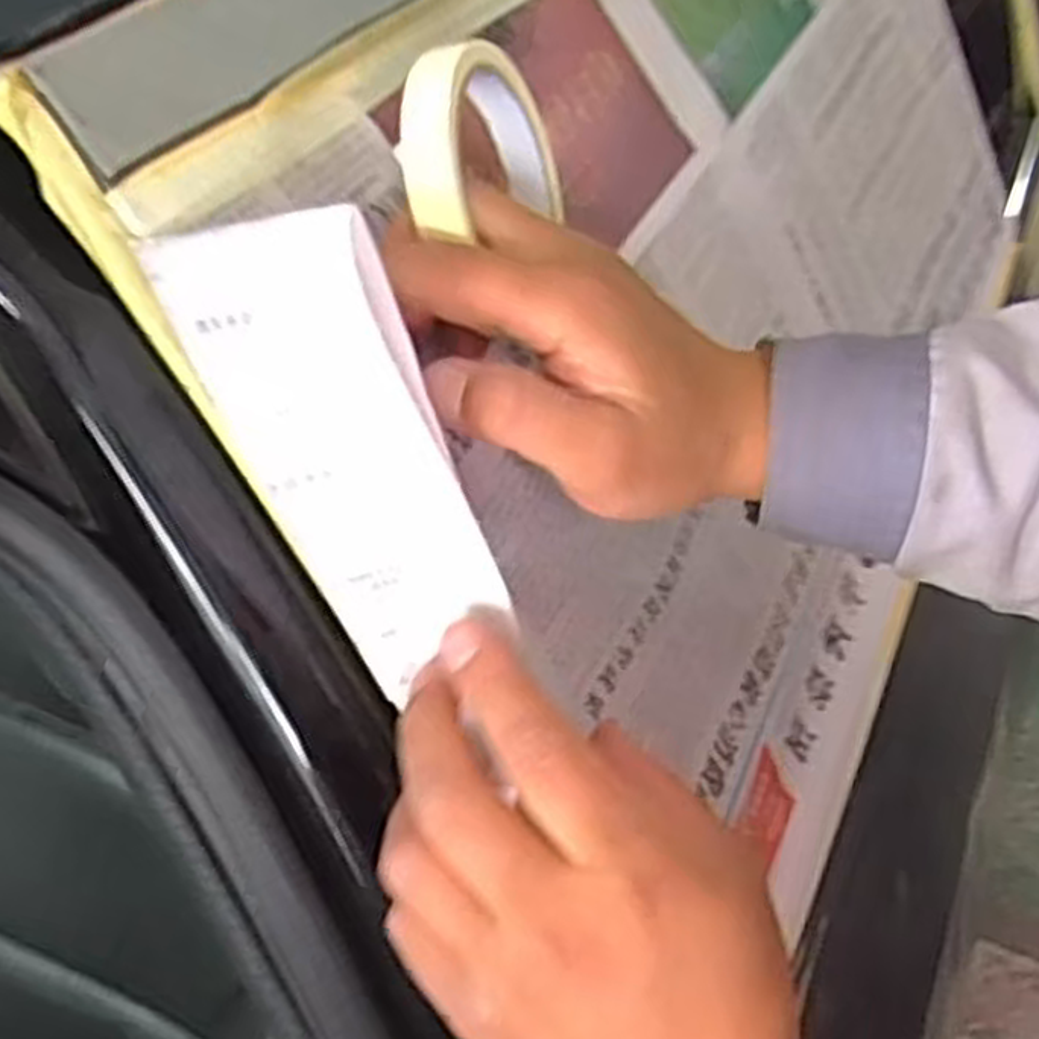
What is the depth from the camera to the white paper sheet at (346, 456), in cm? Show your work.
Edges: (178, 236), (401, 707)
Real size across the line of sight ~ 14.7 cm
Size in pixels = sqrt((401 - 178)**2 + (707 - 236)**2) = 521 px
Focal length ~ 1150 px
Depth = focal length * real size / size in pixels = 1150 * 14.7 / 521 = 32.4 cm
